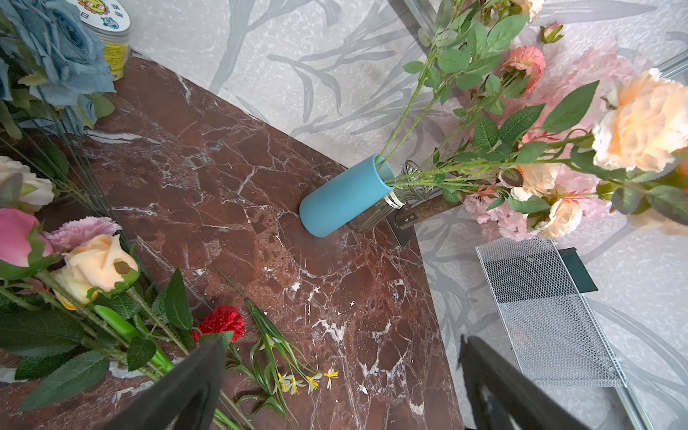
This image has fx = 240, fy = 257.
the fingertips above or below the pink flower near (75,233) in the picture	below
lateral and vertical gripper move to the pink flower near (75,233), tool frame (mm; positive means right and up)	-273, -40
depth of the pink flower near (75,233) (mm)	246
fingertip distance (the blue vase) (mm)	388
